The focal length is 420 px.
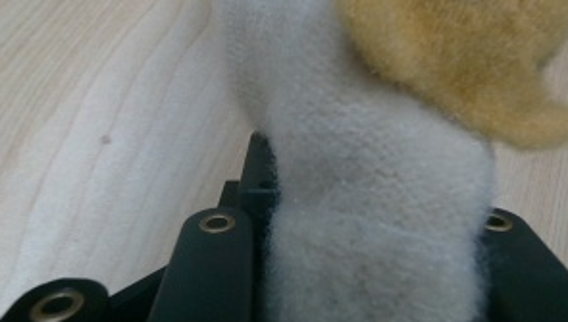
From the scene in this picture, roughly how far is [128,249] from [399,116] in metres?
0.124

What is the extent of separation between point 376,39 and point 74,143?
5.73 inches

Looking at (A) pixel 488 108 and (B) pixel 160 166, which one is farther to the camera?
(B) pixel 160 166

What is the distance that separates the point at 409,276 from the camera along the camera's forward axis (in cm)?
6.3

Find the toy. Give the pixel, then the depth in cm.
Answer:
[378,224], 6.5 cm

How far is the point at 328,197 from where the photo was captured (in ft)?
0.226

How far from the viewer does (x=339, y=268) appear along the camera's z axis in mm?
65

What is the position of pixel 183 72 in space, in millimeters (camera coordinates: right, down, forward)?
(-45, -40, 189)

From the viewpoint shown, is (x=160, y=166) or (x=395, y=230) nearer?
(x=395, y=230)

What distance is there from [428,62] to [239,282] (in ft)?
0.146

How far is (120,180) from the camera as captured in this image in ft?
0.545

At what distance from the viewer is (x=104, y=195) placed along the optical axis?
0.534ft

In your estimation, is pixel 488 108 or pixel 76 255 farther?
pixel 76 255

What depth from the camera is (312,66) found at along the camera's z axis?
0.070m

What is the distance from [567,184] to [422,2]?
0.165 m

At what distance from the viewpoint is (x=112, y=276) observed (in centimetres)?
15.1

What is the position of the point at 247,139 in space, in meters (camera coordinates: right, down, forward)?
(-0.015, -0.009, 0.179)

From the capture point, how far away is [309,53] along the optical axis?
0.070 metres
